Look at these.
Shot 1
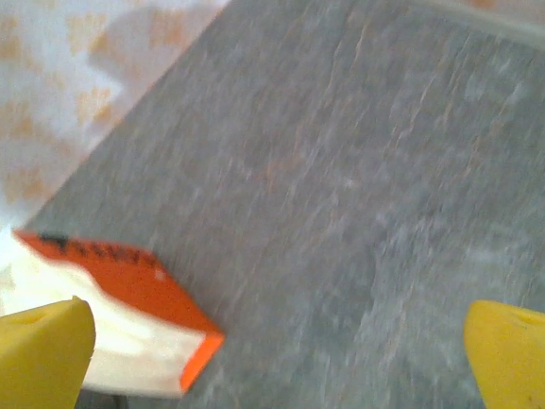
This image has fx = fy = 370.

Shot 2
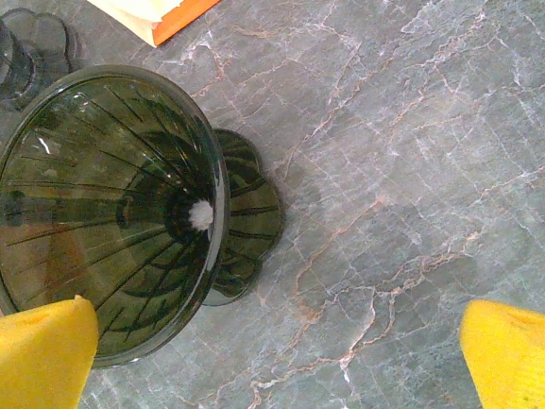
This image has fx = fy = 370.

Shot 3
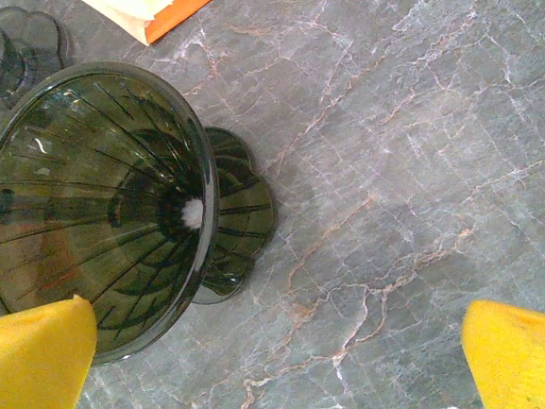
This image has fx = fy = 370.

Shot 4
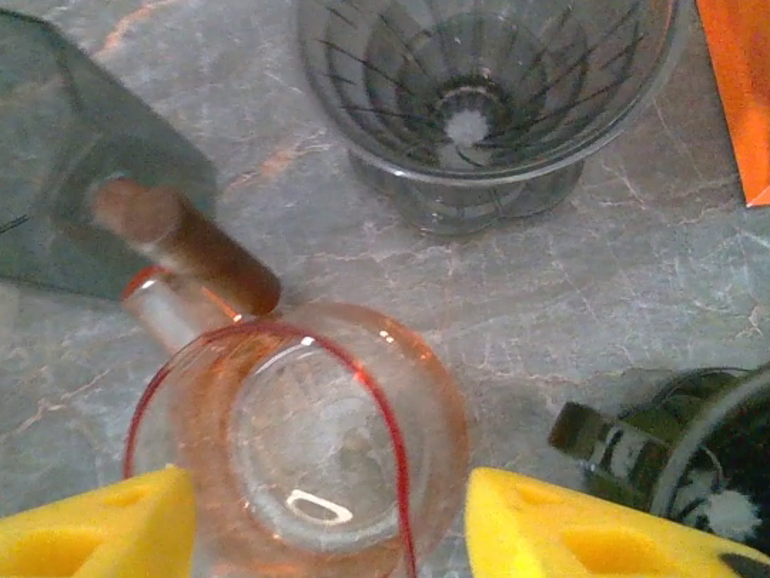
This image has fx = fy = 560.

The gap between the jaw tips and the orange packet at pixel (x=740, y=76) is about 20.7 cm.
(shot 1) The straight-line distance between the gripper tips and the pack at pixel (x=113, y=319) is 19.3 cm.
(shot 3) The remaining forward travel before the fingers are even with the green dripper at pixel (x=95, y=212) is 8.0 cm.
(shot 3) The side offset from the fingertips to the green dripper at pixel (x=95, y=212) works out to 8.6 cm to the left.
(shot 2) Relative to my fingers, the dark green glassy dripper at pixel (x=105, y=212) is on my left.
